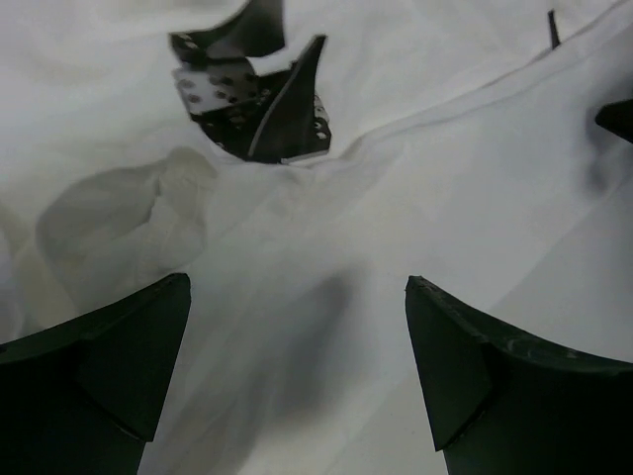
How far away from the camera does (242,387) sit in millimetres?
171

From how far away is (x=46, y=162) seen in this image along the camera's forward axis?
0.124 metres

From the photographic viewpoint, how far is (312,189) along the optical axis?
0.173 meters

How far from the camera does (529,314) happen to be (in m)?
0.272

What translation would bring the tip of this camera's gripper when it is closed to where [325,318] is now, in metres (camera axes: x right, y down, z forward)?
(0.013, 0.020, 0.037)

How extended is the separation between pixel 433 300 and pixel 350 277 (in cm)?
7.7

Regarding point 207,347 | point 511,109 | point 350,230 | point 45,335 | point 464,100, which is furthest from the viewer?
point 511,109

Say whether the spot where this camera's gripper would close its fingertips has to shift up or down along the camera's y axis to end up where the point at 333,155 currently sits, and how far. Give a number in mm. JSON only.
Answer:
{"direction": "up", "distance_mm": 55}

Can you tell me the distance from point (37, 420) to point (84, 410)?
1.5 cm

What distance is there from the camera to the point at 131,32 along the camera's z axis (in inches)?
5.13

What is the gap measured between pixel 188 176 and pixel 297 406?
0.118 metres

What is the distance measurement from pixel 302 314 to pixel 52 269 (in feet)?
0.329

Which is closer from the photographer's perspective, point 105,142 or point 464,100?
point 105,142

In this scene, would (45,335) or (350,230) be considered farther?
(350,230)

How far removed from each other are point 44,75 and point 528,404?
6.07 inches

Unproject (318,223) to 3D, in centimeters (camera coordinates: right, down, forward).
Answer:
(0.5, -0.8, 17.7)

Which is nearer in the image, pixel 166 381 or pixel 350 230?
pixel 166 381

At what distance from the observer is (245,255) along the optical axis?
6.39 inches

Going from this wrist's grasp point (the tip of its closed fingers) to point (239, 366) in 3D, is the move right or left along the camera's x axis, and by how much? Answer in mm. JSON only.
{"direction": "left", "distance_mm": 25}

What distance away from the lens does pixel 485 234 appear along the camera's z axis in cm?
23.6

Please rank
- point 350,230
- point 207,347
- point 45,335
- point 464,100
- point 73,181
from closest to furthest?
1. point 45,335
2. point 73,181
3. point 207,347
4. point 350,230
5. point 464,100

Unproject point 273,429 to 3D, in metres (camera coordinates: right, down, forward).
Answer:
(-0.017, 0.089, 0.182)

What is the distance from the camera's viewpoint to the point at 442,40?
197mm

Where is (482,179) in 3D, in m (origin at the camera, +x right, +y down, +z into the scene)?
(0.102, -0.036, 0.227)

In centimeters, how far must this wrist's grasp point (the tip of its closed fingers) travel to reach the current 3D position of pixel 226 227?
3.7

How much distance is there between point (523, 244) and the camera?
0.257 metres

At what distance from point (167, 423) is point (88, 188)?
97 mm
